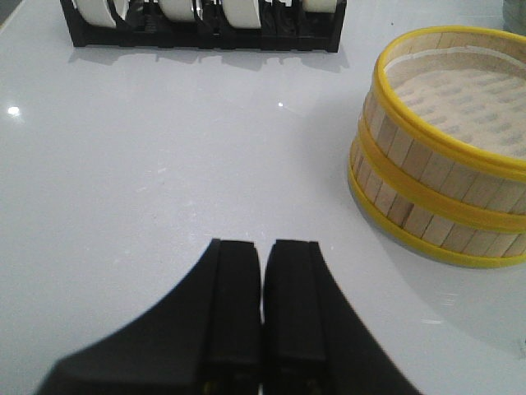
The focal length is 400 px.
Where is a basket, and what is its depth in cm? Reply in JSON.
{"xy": [437, 164], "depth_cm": 31.7}
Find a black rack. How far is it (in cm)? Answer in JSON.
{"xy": [289, 28], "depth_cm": 63.2}
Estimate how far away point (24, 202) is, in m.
0.398
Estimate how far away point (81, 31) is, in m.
0.592
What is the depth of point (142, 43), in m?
0.608
